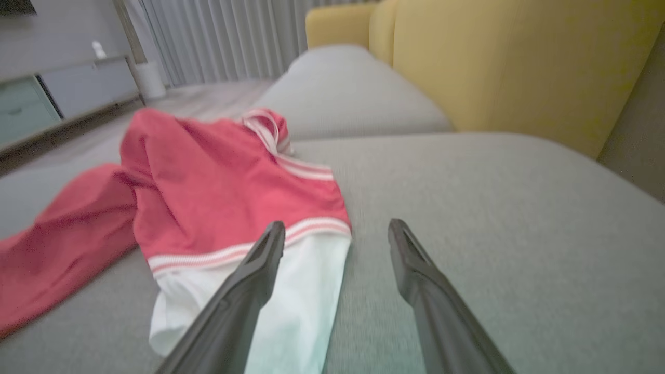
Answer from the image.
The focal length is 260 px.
Looking at this photo, would you say pixel <613, 225> is nearer to the camera than pixel <395, 338>? Write 1 for yes and 0 for no.

0

Looking at this photo, would you say pixel <199, 248> is nearer to the camera than pixel <164, 122>? Write 1 for yes and 0 for no.

1

Looking at this photo, would you say pixel <588, 237> is nearer to the camera than pixel <577, 104>? Write 1 for yes and 0 for no.

1

Quick one: depth of pixel <388, 282>, in meters? Number only.

0.185

